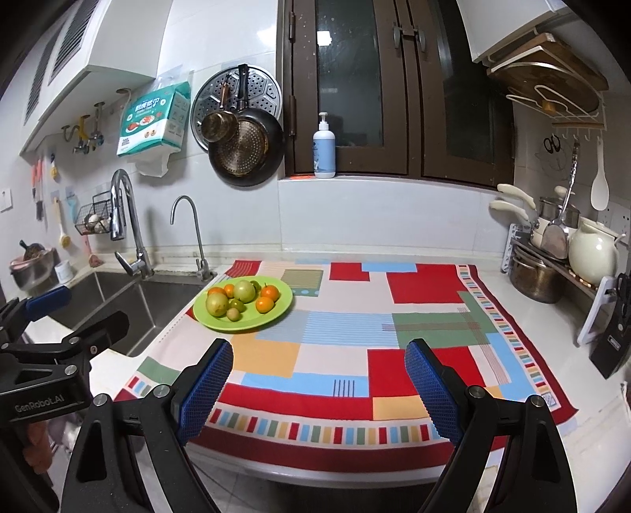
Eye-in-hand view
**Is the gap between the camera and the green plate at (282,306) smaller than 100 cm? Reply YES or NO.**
YES

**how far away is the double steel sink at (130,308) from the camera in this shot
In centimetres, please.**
53.2 cm or so.

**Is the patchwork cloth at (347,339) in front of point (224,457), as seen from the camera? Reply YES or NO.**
NO

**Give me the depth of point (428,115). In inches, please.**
I'd estimate 21.8 in.

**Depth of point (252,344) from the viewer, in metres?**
Somewhere near 0.397 m.

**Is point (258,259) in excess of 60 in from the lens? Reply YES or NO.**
NO

